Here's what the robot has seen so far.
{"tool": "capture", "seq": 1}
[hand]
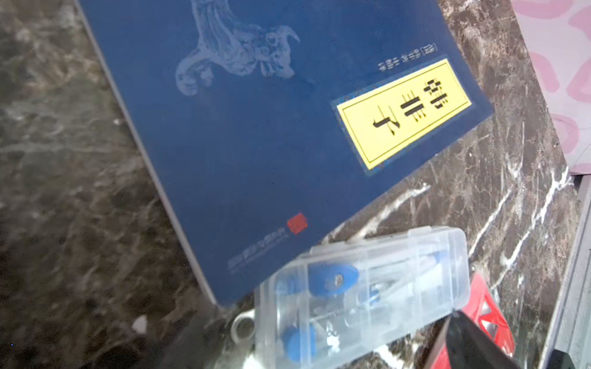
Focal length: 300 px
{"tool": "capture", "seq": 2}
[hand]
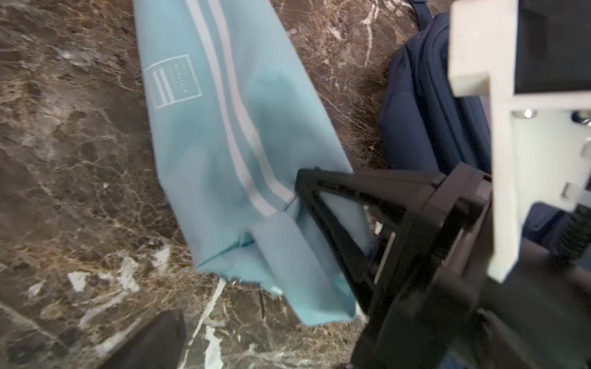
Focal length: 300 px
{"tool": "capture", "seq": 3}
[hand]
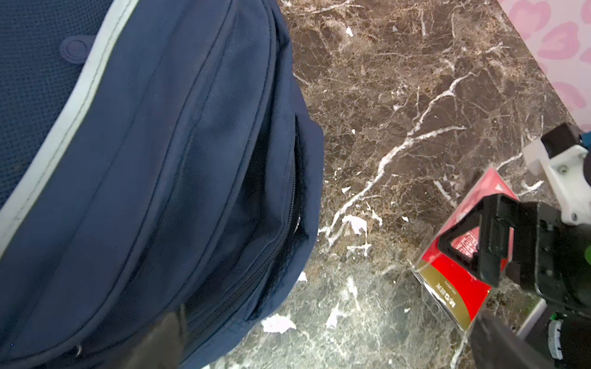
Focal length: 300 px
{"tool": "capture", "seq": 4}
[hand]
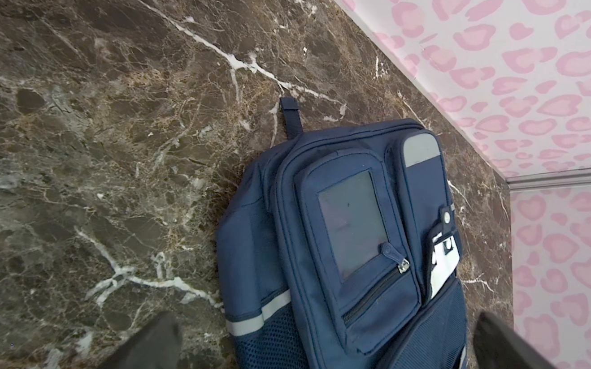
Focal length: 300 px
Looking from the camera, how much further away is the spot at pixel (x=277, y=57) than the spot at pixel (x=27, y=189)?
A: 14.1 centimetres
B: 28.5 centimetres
A: 14.1 centimetres

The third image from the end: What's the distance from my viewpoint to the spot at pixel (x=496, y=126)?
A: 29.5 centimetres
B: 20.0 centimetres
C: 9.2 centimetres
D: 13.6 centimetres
C: 9.2 centimetres

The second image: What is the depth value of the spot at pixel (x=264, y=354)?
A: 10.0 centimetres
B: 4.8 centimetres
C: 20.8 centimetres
C: 20.8 centimetres

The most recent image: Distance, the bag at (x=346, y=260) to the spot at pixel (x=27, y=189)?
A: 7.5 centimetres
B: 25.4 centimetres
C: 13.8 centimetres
B: 25.4 centimetres

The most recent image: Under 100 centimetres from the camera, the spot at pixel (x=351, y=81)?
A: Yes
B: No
A: Yes

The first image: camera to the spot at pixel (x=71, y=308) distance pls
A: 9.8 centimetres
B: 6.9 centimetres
A: 9.8 centimetres

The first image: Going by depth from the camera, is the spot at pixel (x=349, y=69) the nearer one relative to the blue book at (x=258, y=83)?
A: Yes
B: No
B: No

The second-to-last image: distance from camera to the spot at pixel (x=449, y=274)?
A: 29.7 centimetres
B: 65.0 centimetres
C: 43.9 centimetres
A: 29.7 centimetres

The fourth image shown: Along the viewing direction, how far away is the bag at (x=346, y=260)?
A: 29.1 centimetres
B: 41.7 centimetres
A: 29.1 centimetres

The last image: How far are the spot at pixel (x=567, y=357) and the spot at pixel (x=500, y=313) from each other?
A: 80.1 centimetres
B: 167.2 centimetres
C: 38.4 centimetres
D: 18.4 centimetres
D: 18.4 centimetres

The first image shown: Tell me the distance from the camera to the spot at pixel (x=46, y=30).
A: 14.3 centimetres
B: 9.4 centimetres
B: 9.4 centimetres

